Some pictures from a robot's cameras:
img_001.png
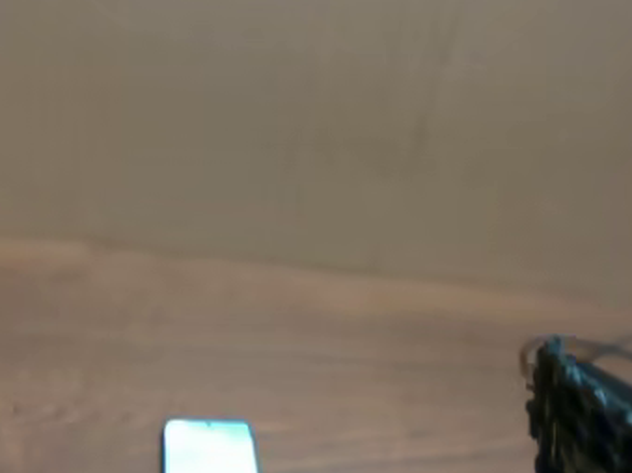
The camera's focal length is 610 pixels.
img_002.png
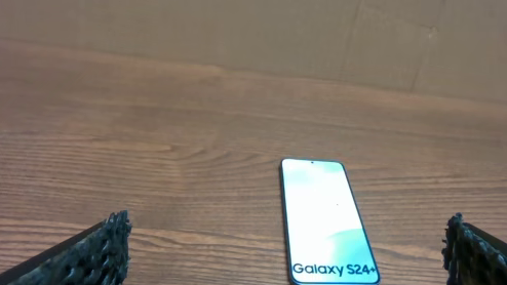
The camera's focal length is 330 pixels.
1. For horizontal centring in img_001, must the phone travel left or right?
right
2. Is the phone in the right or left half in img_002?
right
